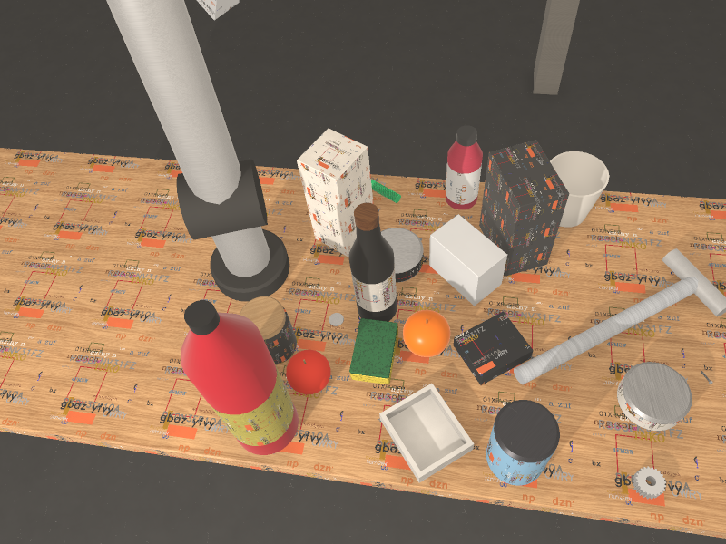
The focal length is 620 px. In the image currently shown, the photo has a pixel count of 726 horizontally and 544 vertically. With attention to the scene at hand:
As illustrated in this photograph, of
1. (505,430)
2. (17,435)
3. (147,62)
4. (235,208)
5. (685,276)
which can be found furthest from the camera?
(17,435)

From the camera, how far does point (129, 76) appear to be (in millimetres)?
2439

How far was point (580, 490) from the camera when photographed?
776 mm

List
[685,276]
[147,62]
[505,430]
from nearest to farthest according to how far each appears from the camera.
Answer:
[147,62], [505,430], [685,276]

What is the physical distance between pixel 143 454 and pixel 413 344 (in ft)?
3.462

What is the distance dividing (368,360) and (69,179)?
2.210 ft

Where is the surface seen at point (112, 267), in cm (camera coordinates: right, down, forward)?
(-40.9, -0.8, 102.0)

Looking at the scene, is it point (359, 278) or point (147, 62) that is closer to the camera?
point (147, 62)

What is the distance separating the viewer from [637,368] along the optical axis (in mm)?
820

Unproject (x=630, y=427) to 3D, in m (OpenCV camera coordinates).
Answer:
(0.349, 0.203, 0.814)

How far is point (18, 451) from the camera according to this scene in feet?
5.377

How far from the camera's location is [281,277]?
95.9 centimetres

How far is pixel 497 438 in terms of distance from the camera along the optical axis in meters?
0.712

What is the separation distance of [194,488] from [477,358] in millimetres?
999

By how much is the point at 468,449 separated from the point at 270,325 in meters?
0.304

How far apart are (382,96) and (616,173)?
33.60 inches

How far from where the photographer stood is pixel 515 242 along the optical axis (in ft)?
2.883

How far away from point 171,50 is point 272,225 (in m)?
0.438

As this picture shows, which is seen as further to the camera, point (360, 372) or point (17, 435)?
point (17, 435)

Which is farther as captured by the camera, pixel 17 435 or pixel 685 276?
pixel 17 435

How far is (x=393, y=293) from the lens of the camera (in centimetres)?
87.8

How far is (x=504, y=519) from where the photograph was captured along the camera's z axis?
145.9 centimetres

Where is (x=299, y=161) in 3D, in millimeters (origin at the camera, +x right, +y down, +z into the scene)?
(-88, -152, 862)
